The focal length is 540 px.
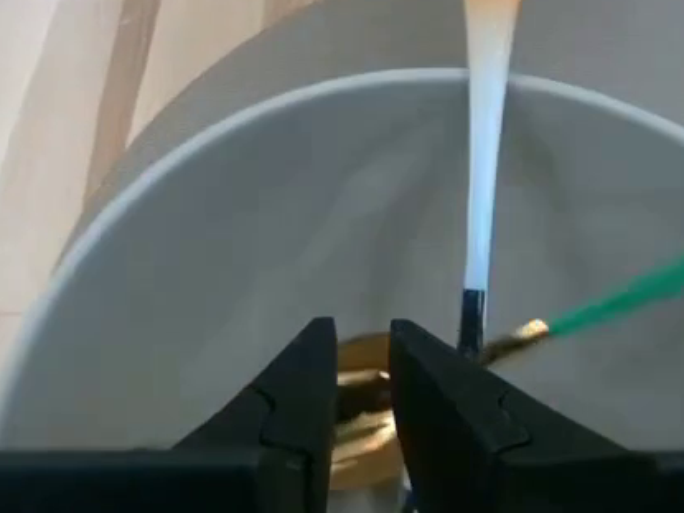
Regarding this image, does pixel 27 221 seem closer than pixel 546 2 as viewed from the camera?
Yes

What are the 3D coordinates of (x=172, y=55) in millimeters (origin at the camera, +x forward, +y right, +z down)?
(203, -67, -79)

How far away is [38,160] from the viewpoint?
7.22 inches

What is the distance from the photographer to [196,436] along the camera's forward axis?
61mm

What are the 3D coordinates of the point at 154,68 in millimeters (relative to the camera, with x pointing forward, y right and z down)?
(201, -73, -73)

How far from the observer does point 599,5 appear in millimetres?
213

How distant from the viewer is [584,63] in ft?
0.658

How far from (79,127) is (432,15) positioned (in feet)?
0.461

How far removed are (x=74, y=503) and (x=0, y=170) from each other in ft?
0.607

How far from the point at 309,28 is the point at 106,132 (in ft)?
0.284

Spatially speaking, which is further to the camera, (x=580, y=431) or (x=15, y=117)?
(x=15, y=117)

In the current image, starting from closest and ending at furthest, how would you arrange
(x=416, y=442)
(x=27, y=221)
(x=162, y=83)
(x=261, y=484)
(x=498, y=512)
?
(x=261, y=484), (x=498, y=512), (x=416, y=442), (x=27, y=221), (x=162, y=83)

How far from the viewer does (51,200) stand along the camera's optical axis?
0.177 m

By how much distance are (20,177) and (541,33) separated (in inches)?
7.86

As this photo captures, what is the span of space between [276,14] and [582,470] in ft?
0.685

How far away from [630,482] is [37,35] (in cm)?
24.6

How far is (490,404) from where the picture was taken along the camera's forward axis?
7.0 cm

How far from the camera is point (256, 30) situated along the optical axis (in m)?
0.208

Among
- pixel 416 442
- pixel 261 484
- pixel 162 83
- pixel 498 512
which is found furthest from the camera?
pixel 162 83

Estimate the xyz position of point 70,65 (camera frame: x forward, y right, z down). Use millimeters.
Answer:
(201, -107, -75)

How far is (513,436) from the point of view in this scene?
0.205ft

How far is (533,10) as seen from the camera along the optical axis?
0.693 feet

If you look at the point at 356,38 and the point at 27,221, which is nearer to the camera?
the point at 27,221
